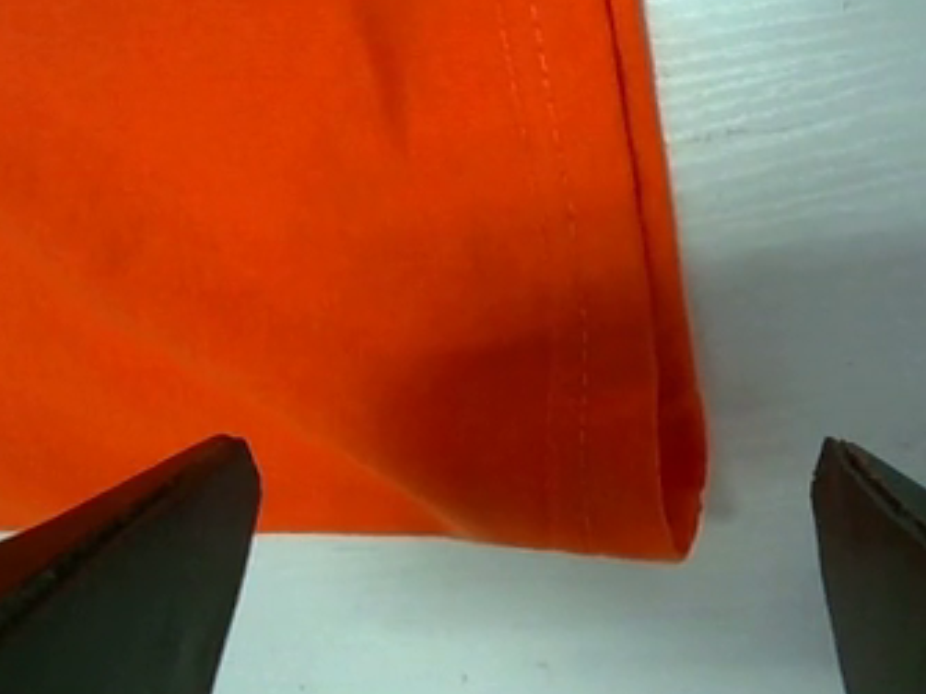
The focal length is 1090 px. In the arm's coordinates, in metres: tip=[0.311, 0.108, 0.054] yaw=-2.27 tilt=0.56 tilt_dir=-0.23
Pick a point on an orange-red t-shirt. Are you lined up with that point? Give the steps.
Orange-red t-shirt: pixel (175, 67)
Spot straight below the gripper: (603, 364)
Offset right in the image ≈ -0.073 m
Offset up in the image ≈ 0.047 m
Image right, in the arm's axes = (cos(yaw), sin(yaw)) = (cos(-2.27), sin(-2.27)) = (-0.644, -0.765)
Image up, in the arm's axes = (-sin(yaw), cos(yaw)) = (0.765, -0.644)
Move = offset right × image right + offset up × image up = -0.073 × (-0.644, -0.765) + 0.047 × (0.765, -0.644) = (0.083, 0.026) m
Target = tip + move = (0.311, 0.108) + (0.083, 0.026) = (0.394, 0.134) m
Length of the move = √(0.083² + 0.026²) = 0.087 m
Lined up (within 0.02 m)? 0.087 ≥ 0.02, so no
